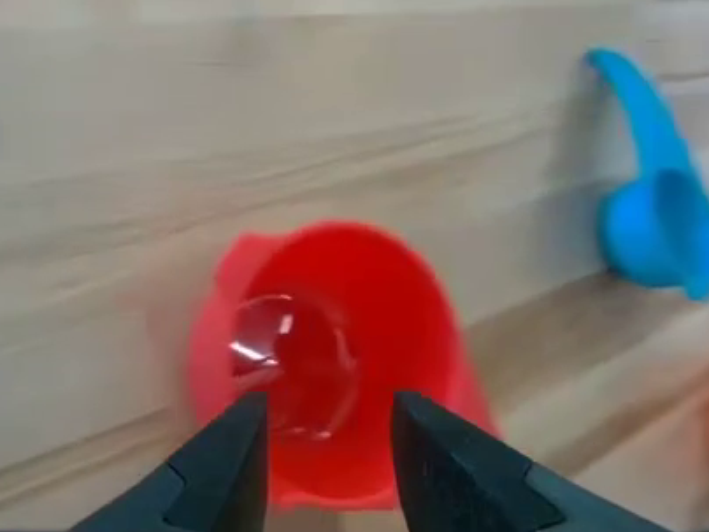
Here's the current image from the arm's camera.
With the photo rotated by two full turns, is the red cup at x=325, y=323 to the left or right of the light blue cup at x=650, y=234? left
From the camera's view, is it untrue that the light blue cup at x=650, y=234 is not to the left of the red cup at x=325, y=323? no
